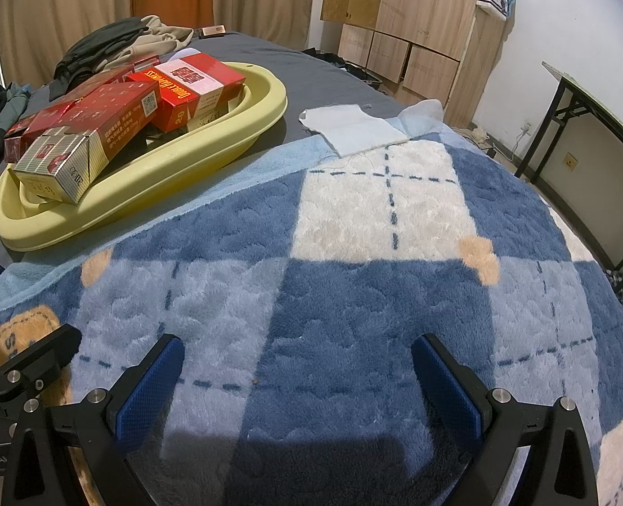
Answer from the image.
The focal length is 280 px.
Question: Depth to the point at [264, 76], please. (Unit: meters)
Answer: About 0.242 m

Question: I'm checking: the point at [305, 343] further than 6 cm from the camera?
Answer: Yes

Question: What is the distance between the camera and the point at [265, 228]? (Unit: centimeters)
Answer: About 15.1 cm

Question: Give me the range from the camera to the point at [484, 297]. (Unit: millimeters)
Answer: About 130 mm

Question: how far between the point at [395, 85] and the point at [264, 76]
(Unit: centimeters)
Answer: About 187.5 cm

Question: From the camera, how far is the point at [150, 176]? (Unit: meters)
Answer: About 0.150 m

